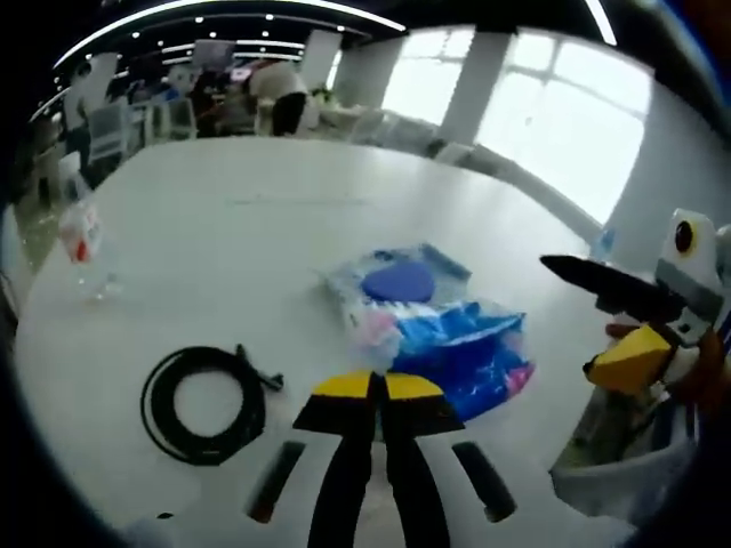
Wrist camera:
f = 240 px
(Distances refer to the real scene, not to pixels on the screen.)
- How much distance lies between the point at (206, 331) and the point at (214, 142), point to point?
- 32.7 in
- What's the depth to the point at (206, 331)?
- 7.5 in
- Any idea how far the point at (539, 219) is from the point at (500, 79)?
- 85.3 in
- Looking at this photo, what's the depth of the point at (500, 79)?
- 73.5 in
